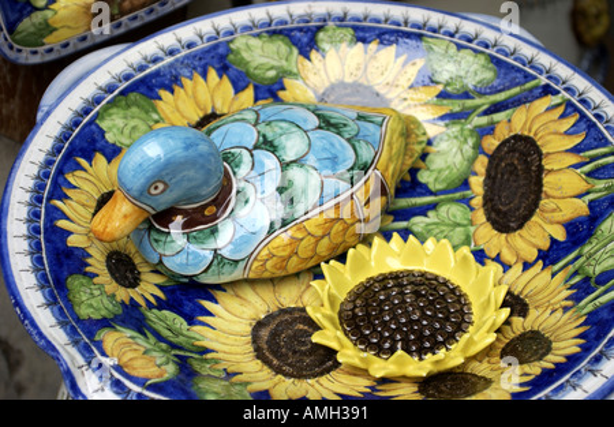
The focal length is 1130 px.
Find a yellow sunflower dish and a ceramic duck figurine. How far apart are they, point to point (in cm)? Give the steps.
Yellow sunflower dish: pixel (408, 307), depth: about 75.8 cm
Ceramic duck figurine: pixel (258, 188), depth: about 76.0 cm
Difference across the image: about 12.9 cm
Depth difference = 76.0 - 75.8 = 0.2 cm
Total distance = sqrt(difference across the image^2 + depth difference^2) = sqrt(12.9^2 + 0.2^2) = 12.9 cm
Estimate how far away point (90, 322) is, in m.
0.713
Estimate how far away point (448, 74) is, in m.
0.879
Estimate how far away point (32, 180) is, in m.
0.769
